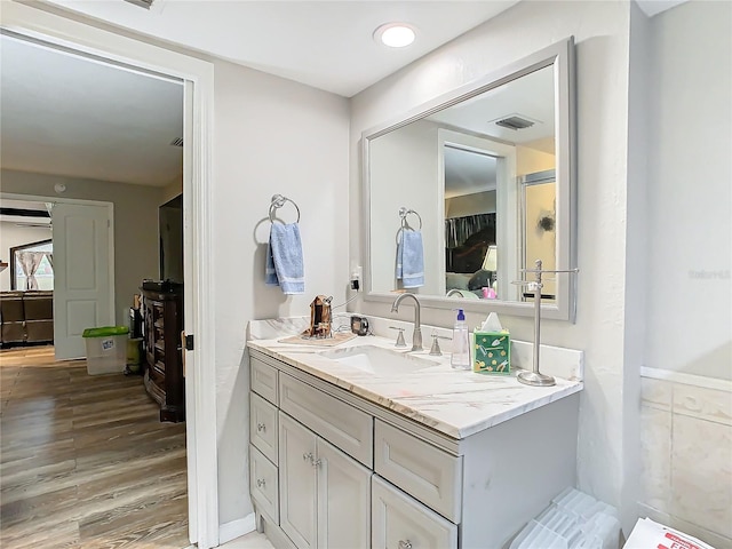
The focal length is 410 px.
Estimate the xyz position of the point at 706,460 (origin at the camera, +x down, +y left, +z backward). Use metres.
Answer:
(0.56, -1.03, -1.23)

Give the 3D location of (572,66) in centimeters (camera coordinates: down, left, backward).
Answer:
(-69, -69, -135)

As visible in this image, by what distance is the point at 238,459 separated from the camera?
6.52ft

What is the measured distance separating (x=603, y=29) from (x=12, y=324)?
845 cm

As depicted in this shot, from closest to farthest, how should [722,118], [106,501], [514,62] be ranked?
[722,118]
[514,62]
[106,501]

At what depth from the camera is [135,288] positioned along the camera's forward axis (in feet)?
18.7

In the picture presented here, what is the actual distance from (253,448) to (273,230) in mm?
1067

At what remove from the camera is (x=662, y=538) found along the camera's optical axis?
1.18 meters

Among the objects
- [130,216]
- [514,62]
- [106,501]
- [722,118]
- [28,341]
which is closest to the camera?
[722,118]

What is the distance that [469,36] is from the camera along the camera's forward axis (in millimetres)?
1667

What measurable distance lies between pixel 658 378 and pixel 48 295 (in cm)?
849

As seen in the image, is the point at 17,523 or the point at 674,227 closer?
the point at 674,227

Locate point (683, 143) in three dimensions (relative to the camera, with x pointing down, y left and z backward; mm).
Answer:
(-413, -1001, -1283)

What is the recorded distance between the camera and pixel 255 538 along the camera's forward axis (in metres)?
1.94

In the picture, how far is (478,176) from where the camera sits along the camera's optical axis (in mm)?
1702

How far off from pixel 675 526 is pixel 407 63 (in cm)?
207

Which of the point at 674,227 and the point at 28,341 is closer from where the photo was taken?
the point at 674,227

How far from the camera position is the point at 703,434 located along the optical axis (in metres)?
1.23

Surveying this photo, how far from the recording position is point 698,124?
1250 millimetres

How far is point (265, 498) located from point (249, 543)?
0.26m

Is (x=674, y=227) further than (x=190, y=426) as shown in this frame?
No

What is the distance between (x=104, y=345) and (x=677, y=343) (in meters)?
5.54

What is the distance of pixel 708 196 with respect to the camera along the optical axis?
4.05 feet
